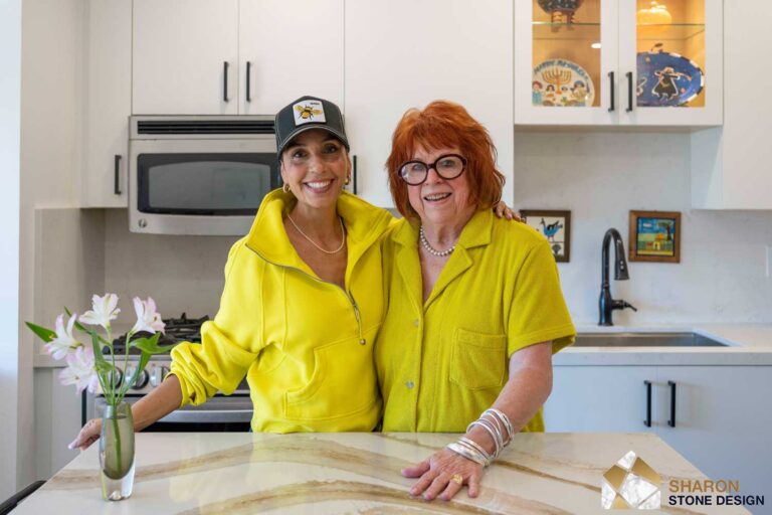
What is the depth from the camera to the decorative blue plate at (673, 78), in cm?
293.8
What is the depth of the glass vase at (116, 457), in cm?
117.7
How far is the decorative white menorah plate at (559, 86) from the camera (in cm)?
293.2
